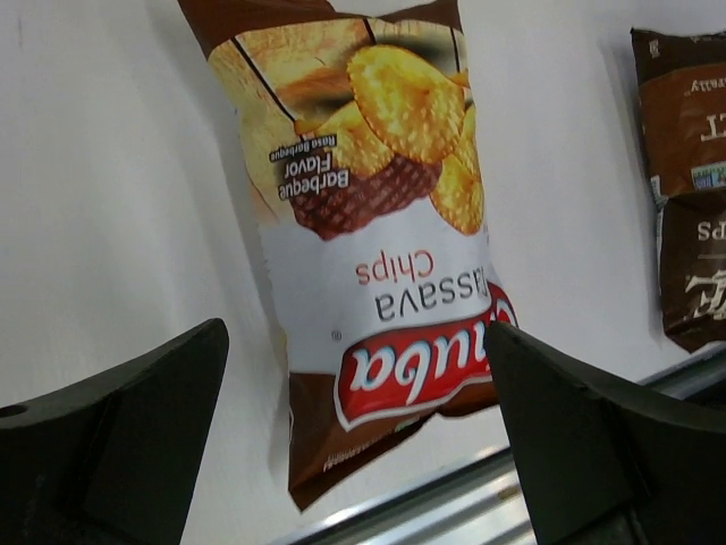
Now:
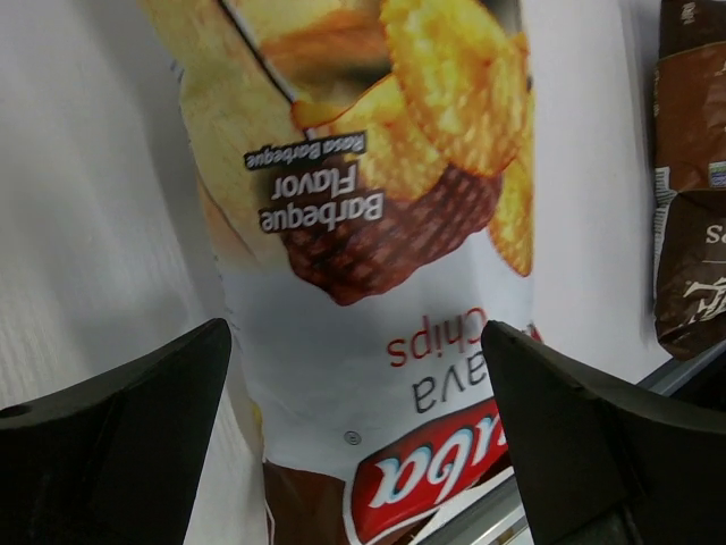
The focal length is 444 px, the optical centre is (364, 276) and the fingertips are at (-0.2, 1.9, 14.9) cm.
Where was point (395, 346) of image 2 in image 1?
[361, 269]
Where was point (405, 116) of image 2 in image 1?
[363, 125]
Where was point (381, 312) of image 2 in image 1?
[351, 246]
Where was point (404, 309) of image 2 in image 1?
[367, 245]
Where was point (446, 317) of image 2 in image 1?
[399, 253]
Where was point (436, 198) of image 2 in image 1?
[386, 174]
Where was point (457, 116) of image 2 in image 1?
[401, 125]
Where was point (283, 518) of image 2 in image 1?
[299, 414]
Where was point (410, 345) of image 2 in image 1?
[372, 270]
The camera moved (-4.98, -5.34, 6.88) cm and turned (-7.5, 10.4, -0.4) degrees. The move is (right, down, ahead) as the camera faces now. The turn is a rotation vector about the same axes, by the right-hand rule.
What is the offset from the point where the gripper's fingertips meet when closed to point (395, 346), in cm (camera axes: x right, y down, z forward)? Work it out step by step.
Match in image 1: (361, 269)
Lens distortion: small
Without the rotation = (361, 269) rotated by (7.5, -10.4, 0.4) degrees = (279, 209)
Disparity in y = 209 − 346 = -137 px
Pixels from centre = 209 − 276 = -67 px
Depth = (focal length × move down − pixels from centre × move ahead) / disparity = (444 × (-5.34) − (-67) × 6.88) / (-137) = (-2370.96 − (-460.96)) / (-137) = -1910 / (-137) = 13.9 cm
Right of the camera = (x − centre x) × depth / focal length = (395 − 364) × 13.9 / 444 = 1.0 cm
Down from the camera = (y − centre y) × depth / focal length = (346 − 276) × 13.9 / 444 = 2.2 cm
Offset = (right, down, depth) − fingertips = (1.0, 2.2, 13.9) − (-0.2, 1.9, 14.9) = (1.2, 0.3, -1.0) cm
Between the fingers? yes
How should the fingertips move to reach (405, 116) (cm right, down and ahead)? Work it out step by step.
Match in image 1: (363, 125)
Lens distortion: small
Without the rotation = (363, 125) rotated by (7.5, -10.4, 0.4) degrees = (280, 53)
Disparity in x = 280 − 405 = -125 px
Pixels from centre = 280 − 364 = -84 px
Depth = (focal length × move right − pixels from centre × move ahead) / disparity = (444 × (-4.98) − (-84) × 6.88) / (-125) = (-2211.12 − (-577.92)) / (-125) = -1633.2 / (-125) = 13.1 cm
Right of the camera = (x − centre x) × depth / focal length = (405 − 364) × 13.1 / 444 = 1.2 cm
Down from the camera = (y − centre y) × depth / focal length = (116 − 276) × 13.1 / 444 = -4.7 cm
Offset = (right, down, depth) − fingertips = (1.2, -4.7, 13.1) − (-0.2, 1.9, 14.9) = (1.4, -6.6, -1.8) cm
Between the fingers? no
